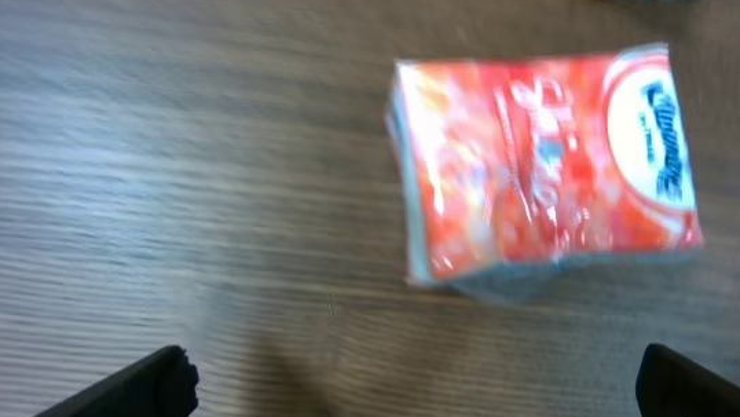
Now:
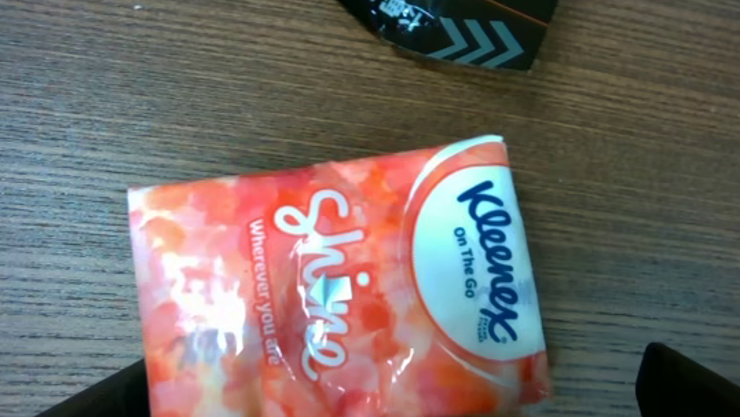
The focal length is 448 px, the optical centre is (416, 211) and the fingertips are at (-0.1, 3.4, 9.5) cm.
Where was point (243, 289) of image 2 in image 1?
[493, 139]
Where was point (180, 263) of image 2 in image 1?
[448, 118]
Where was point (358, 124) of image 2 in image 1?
[544, 43]
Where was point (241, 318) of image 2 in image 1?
[492, 159]
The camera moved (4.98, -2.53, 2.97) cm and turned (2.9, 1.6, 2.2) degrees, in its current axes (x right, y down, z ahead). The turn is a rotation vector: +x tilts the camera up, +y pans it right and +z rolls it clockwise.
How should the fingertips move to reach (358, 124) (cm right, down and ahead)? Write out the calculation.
Same point in image 1: (544, 43)
Lens distortion: small
With the camera's turn undone = (544, 43) rotated by (-2.9, -1.6, -2.2) degrees = (523, 65)
Parallax in x = 523 - 358 = 165 px
Pixels from centre = 523 - 416 = 107 px
Depth = (focal length * move right - pixels from centre * move ahead) / parallax = (448 * 4.98 - 107 * 2.97) / 165 = (2231.04 - 317.79) / 165 = 1913.25 / 165 = 11.6 cm
Right of the camera = (x - centre x) * depth / focal length = (358 - 416) * 11.6 / 448 = -1.5 cm
Down from the camera = (y - centre y) * depth / focal length = (124 - 211) * 11.6 / 448 = -2.3 cm
From the fingertips = (right, down, depth) - fingertips = (-1.5, -2.3, 11.6) - (-0.1, 3.4, 9.5) = (-1.4, -5.7, 2.1) cm
Between the fingers? no
